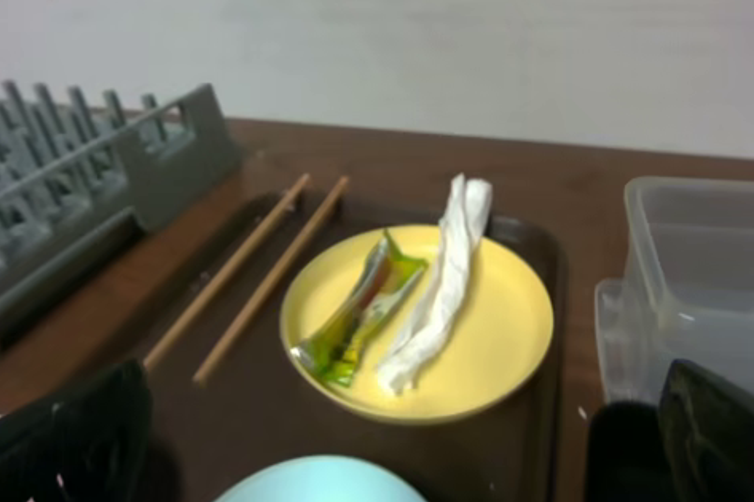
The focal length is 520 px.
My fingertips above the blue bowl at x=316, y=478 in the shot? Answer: Yes.
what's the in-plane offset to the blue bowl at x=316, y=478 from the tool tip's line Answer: 3.8 cm to the left; 13.8 cm down.
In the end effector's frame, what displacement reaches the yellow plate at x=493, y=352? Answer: 6.1 cm to the right; 15.4 cm down; 20.2 cm forward.
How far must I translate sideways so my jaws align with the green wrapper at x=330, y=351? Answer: 4.5 cm to the left.
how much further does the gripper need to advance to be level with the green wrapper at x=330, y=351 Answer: 19.4 cm.
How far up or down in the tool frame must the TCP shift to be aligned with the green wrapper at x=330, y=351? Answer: 14.7 cm down.
